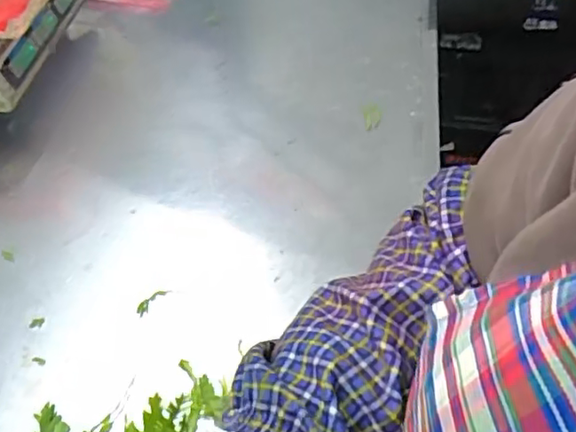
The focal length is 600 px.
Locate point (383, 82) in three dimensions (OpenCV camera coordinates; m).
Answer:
(0.125, -0.177, 0.816)

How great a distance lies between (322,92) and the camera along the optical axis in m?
0.80

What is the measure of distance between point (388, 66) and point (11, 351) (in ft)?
1.97

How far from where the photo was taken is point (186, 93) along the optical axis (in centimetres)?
78.5

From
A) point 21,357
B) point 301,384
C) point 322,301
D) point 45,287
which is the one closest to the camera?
point 301,384

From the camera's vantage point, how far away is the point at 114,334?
1.764ft

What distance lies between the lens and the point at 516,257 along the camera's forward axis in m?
0.24

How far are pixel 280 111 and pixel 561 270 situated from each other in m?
0.61

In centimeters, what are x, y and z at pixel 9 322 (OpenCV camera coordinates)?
(-26.3, 10.1, 54.0)

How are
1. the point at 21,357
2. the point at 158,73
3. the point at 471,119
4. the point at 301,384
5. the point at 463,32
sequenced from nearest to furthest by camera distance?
the point at 301,384
the point at 21,357
the point at 158,73
the point at 463,32
the point at 471,119

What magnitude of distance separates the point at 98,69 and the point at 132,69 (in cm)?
5.0

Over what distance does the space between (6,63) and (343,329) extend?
0.59m

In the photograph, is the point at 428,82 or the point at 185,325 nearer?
the point at 185,325

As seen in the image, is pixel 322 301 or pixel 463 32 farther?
pixel 463 32

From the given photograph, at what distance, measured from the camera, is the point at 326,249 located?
61.3cm

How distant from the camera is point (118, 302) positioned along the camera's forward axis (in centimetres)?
56.1

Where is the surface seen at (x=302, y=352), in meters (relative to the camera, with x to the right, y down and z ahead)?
(0.007, 0.074, 0.327)

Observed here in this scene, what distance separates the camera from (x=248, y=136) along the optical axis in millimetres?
718

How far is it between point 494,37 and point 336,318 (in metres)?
1.00

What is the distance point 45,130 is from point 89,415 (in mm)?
427

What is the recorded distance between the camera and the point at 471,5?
114.2 cm

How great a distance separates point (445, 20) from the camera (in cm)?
116.9

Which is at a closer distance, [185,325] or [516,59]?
[185,325]
